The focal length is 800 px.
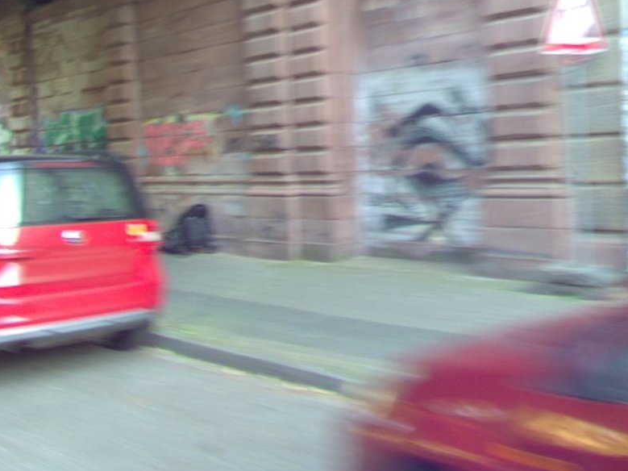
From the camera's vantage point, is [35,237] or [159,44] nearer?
[35,237]

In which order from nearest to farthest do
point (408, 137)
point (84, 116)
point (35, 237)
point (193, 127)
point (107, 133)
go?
1. point (35, 237)
2. point (408, 137)
3. point (193, 127)
4. point (107, 133)
5. point (84, 116)

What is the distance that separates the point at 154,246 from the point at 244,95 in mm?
5213

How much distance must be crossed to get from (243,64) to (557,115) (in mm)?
5355

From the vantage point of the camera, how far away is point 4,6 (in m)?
20.0

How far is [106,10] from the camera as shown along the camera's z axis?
14211 mm

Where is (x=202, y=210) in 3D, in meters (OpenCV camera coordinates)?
(-1.55, -0.37, 12.09)

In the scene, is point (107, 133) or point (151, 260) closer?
point (151, 260)

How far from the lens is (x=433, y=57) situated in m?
9.36

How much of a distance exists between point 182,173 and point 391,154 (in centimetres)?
408

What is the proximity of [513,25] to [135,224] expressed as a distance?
4.08 m

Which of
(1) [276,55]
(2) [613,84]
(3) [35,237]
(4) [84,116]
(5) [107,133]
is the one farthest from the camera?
(4) [84,116]

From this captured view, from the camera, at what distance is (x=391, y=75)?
9.92 m

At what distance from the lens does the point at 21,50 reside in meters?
17.0

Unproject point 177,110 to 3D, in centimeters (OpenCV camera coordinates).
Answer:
(-207, -191, 1296)

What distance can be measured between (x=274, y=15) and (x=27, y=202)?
5.43 m

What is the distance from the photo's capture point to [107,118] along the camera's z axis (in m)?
14.4

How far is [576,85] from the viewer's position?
7494mm

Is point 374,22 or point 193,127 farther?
point 193,127

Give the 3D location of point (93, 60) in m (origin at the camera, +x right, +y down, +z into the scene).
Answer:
(-3.86, -3.05, 14.97)

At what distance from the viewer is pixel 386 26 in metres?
9.92

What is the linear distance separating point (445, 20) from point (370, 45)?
50.9 inches

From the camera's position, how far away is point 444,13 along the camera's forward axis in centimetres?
918
